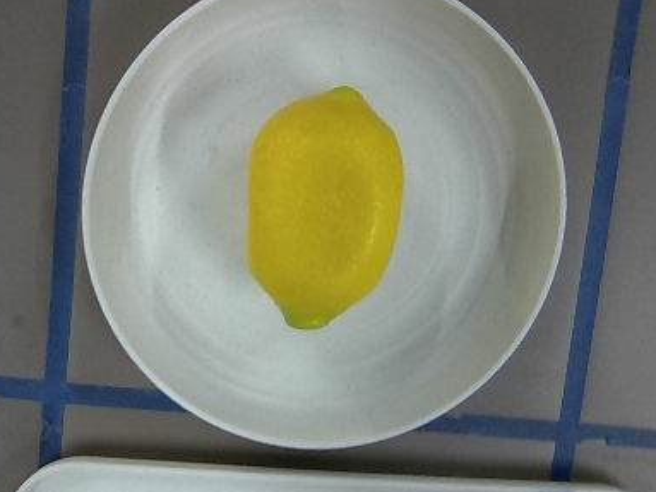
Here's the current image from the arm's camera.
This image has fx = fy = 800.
Q1. I'd like to know the width of the bowl near x=280, y=36.
A) 9.2cm
B) 19.8cm
C) 42.4cm
A1. B)

Q2. How far away does the bowl near x=280, y=36 sit from the point where this was shot?
A) 21.9cm
B) 33.2cm
A2. B)

